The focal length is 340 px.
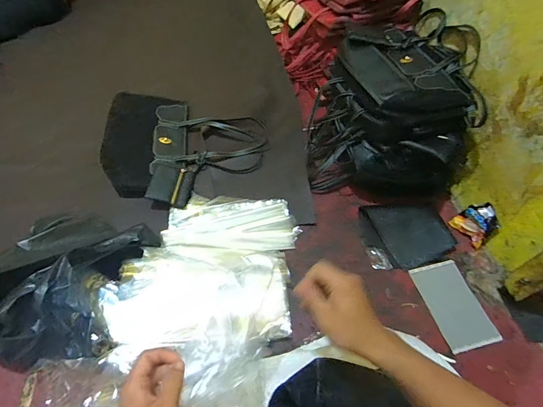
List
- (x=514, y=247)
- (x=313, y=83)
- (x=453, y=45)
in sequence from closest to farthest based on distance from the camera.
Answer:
(x=514, y=247) → (x=453, y=45) → (x=313, y=83)

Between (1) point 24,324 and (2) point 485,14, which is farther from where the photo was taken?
(2) point 485,14

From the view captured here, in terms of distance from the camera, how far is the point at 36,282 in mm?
623

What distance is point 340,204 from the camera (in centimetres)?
97.1

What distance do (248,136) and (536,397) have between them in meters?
0.976

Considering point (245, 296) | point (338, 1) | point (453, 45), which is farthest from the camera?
point (338, 1)

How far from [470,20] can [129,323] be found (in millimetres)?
1144

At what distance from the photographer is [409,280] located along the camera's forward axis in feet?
2.816

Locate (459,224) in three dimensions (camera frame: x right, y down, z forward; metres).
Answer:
(0.544, 0.060, 0.985)

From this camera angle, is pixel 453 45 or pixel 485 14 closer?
pixel 485 14

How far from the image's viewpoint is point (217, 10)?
1656mm

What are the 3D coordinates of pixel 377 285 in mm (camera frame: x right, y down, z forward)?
(265, 205, 852)

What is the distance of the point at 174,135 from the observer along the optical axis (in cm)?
108.5

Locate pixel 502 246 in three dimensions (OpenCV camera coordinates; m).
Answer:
(0.602, 0.113, 0.889)

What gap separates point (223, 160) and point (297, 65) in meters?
0.606

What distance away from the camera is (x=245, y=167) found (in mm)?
1047

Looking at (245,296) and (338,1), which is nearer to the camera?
(245,296)

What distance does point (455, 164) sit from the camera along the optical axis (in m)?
1.009

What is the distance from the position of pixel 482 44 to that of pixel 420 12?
0.306m

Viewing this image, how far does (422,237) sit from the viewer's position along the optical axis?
94.2 cm

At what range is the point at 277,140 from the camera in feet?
3.652

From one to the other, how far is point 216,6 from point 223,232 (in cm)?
131.7

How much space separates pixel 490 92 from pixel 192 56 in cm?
117.1
